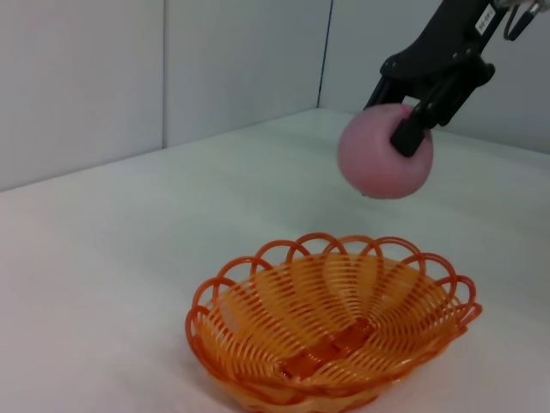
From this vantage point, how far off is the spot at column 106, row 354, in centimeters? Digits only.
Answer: 27.5
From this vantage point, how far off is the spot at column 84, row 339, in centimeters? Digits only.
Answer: 28.5
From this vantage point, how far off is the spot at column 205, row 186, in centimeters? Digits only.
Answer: 50.8
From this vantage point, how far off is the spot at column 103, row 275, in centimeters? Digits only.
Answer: 34.5
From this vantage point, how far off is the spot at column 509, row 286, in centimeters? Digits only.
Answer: 37.7
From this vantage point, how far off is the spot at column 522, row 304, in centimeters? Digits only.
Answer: 35.6
